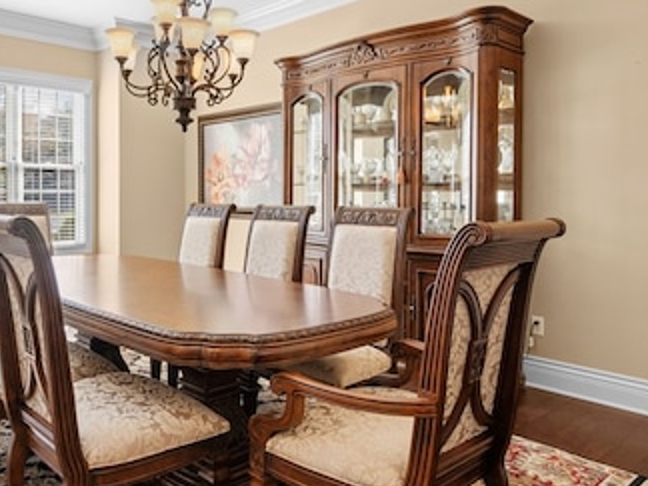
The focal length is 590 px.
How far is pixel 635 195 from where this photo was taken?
3347mm

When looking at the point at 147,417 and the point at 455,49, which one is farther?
the point at 455,49

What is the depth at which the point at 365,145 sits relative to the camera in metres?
4.00

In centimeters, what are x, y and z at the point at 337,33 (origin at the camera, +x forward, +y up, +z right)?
(454, 164, 9)

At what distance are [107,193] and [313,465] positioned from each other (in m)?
4.52

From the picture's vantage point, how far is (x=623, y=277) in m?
3.43

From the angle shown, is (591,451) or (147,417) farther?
(591,451)

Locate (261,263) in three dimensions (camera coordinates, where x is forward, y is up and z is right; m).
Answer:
(3.12, -0.10, -0.34)

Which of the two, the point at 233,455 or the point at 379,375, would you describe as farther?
the point at 379,375

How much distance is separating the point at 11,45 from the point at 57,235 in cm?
184

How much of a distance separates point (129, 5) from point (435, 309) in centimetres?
437

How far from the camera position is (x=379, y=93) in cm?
386

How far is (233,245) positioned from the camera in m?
5.26

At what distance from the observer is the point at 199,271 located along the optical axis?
2943 millimetres

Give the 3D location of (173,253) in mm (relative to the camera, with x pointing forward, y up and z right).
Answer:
(5833, -96, -1538)

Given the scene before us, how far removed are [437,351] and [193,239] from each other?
7.40ft

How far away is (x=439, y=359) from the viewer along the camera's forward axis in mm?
1454

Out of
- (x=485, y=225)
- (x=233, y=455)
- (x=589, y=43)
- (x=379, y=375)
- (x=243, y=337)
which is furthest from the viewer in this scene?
(x=589, y=43)

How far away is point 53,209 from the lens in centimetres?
540

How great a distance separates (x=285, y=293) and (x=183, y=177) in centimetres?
379

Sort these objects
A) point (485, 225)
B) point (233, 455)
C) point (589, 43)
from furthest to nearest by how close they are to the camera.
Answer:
1. point (589, 43)
2. point (233, 455)
3. point (485, 225)

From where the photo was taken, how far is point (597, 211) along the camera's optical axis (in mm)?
3470

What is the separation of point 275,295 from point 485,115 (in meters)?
1.74
